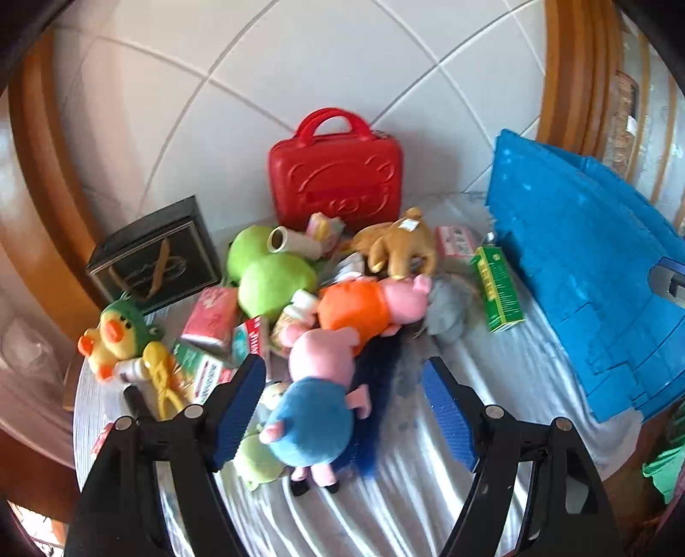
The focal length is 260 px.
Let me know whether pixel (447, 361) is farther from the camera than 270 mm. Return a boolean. true
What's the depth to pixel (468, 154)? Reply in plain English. 719 mm.
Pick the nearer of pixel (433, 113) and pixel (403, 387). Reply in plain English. It's pixel (403, 387).
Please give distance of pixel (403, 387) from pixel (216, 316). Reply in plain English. It's about 328 mm.
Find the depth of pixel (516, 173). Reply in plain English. Looks like 399 mm.
